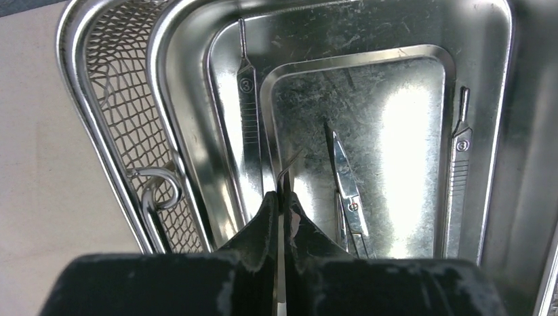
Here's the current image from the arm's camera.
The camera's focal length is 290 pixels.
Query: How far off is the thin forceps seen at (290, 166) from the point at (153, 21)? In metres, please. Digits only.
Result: 0.098
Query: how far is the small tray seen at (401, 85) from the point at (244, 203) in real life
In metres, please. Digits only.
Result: 0.111
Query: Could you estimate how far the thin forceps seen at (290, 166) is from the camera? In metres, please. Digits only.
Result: 0.170
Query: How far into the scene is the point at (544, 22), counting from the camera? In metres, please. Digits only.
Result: 0.128
